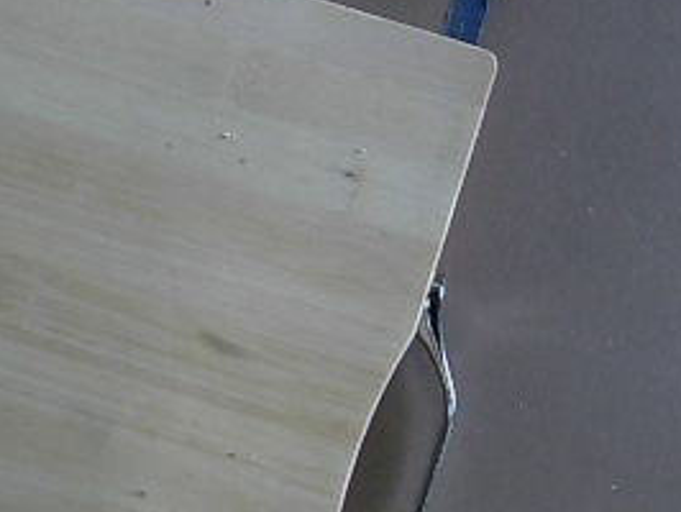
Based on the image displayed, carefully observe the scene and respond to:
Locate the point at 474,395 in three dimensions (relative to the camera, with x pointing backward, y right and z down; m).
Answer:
(-0.345, 0.038, 0.040)

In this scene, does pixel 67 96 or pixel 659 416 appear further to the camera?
pixel 659 416

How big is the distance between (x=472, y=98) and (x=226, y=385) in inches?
4.15

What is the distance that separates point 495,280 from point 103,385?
11.5 cm

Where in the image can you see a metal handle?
(451, 403)

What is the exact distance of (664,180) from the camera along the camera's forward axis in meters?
0.346

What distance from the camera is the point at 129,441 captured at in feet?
1.083

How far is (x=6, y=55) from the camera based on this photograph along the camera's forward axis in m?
0.324

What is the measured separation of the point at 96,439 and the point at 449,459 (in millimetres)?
101

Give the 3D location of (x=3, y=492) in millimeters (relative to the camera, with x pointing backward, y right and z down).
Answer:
(-329, -95, 67)

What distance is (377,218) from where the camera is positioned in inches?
13.07

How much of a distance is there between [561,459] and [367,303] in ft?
0.240

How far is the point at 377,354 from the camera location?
0.334m

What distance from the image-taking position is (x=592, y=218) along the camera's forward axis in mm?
345

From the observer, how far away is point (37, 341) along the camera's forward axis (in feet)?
1.074

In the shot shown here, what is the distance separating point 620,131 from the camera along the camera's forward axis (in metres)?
0.345
